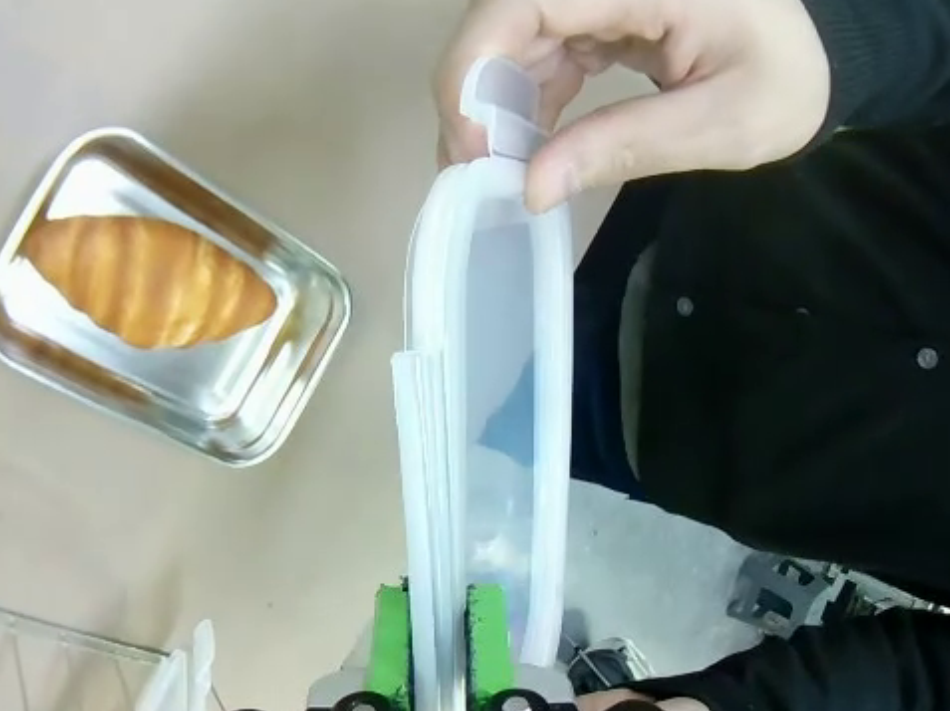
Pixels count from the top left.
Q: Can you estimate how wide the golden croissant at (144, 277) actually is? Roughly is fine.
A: Looks like 7 centimetres.
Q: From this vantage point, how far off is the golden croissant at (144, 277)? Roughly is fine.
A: Roughly 35 centimetres.
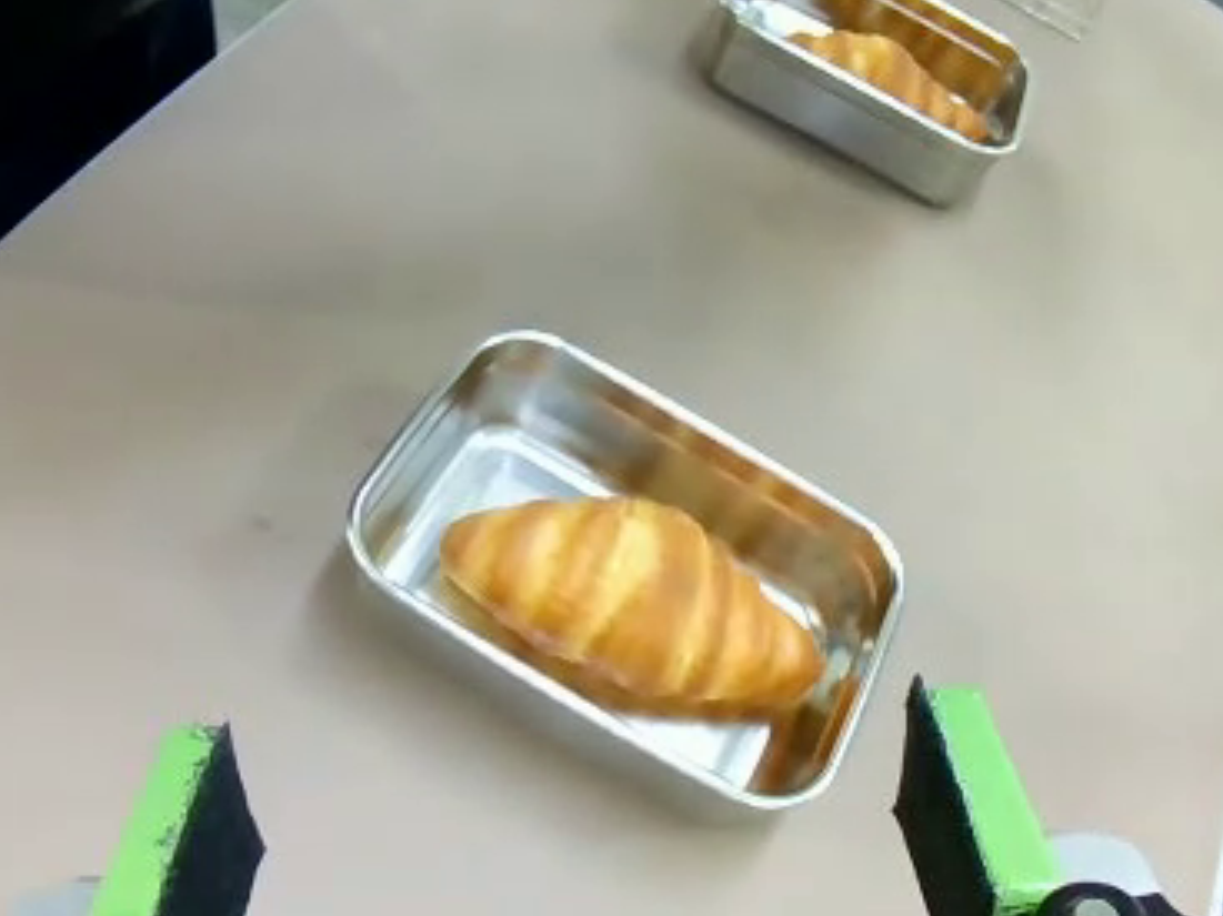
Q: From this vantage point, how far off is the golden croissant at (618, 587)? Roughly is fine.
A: Roughly 42 centimetres.
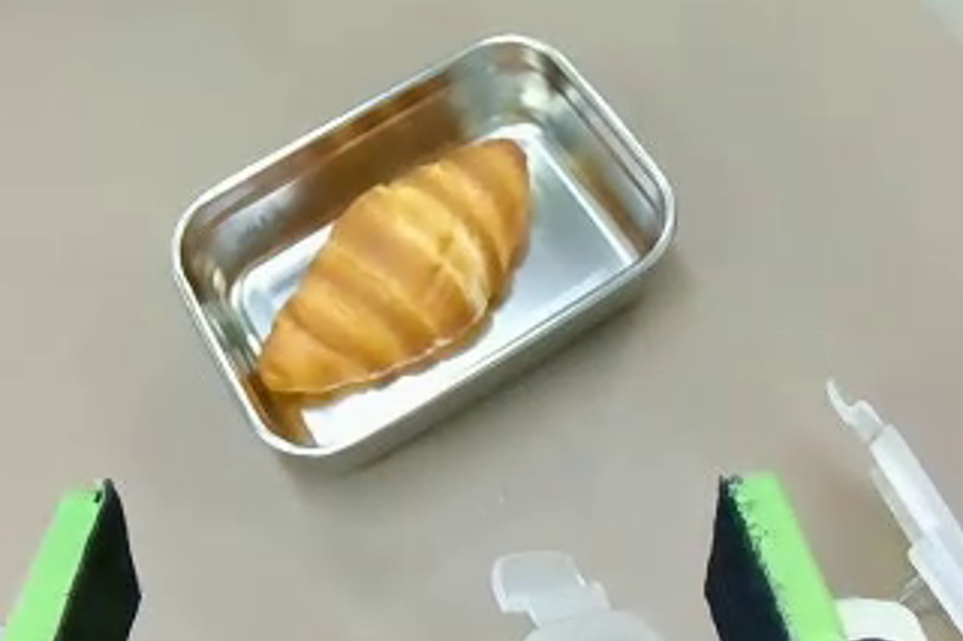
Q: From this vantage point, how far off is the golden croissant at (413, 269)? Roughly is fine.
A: Roughly 43 centimetres.
